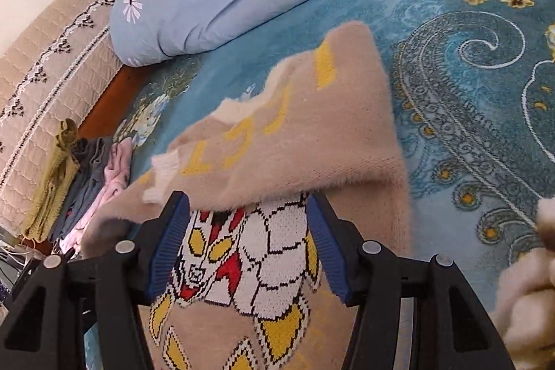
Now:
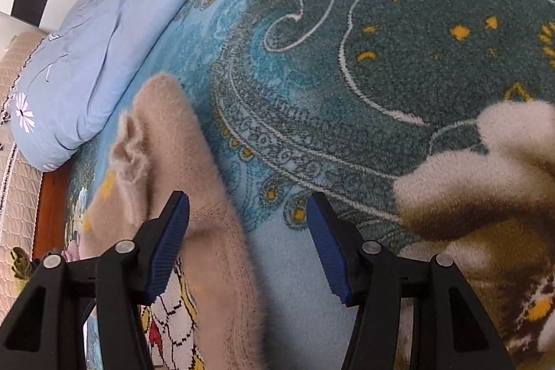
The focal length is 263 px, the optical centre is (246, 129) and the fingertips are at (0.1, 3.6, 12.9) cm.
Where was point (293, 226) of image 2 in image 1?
[460, 206]
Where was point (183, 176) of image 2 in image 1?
[368, 122]
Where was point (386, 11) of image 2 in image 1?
out of view
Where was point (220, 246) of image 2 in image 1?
[387, 200]
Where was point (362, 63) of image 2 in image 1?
[537, 109]
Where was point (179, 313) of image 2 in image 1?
[289, 255]
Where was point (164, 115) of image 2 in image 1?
[360, 61]
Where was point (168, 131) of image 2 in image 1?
[360, 76]
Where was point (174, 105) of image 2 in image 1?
[373, 57]
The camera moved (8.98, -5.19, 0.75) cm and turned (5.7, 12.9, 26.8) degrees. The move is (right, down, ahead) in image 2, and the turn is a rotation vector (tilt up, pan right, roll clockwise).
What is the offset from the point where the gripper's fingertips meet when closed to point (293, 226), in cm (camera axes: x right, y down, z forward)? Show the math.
Same point in image 1: (460, 206)
Lens distortion: too large to triangulate
Estimated depth ≈ 13.9 cm
Right of the camera ≈ 2.7 cm
Down from the camera ≈ 5.4 cm
Offset = (right, down, depth) - fingertips = (2.7, 5.4, 13.9) - (0.1, 3.6, 12.9) = (2.6, 1.8, 1.0) cm
Between the fingers? no
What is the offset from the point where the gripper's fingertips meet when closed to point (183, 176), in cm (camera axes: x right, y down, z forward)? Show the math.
Same point in image 1: (368, 122)
Lens distortion: too large to triangulate
Estimated depth ≈ 18.2 cm
Right of the camera = (x - centre x) · depth / focal length = (183 - 246) · 18.2 / 263 = -4.4 cm
Down from the camera = (y - centre y) · depth / focal length = (176 - 129) · 18.2 / 263 = 3.3 cm
Offset = (right, down, depth) - fingertips = (-4.4, 3.3, 18.2) - (0.1, 3.6, 12.9) = (-4.5, -0.3, 5.3) cm
Between the fingers? no
